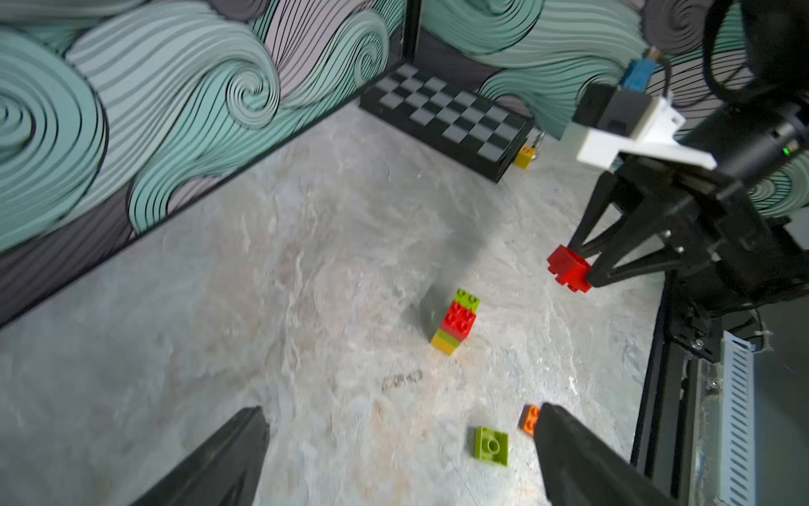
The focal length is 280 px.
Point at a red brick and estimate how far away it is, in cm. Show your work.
Location: (564, 263)
Endpoints: (562, 284), (580, 256)
Apparent span = √((580 − 562)² + (284 − 256)²) = 33 px
True span ≈ 3.0 cm
Depth = focal length × true span ÷ apparent span = 280 × 3.0 ÷ 33 = 25.5 cm
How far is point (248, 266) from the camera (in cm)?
42.9
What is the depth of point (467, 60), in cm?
73.1
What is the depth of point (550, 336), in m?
0.41
